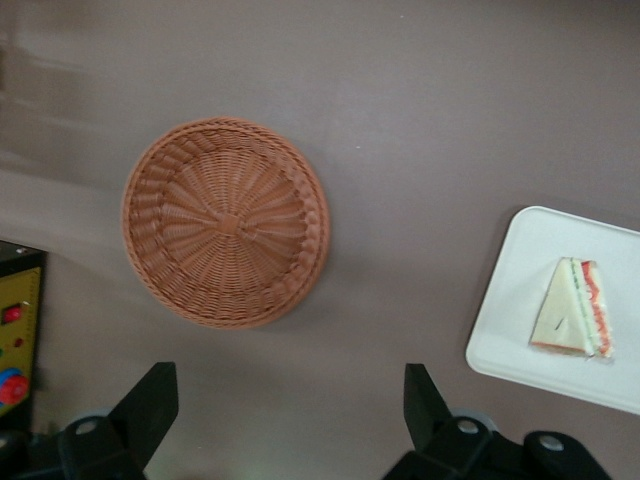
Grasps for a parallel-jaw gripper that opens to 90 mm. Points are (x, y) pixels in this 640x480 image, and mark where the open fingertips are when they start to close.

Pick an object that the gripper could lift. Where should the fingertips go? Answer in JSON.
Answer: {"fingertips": [[555, 355], [622, 333]]}

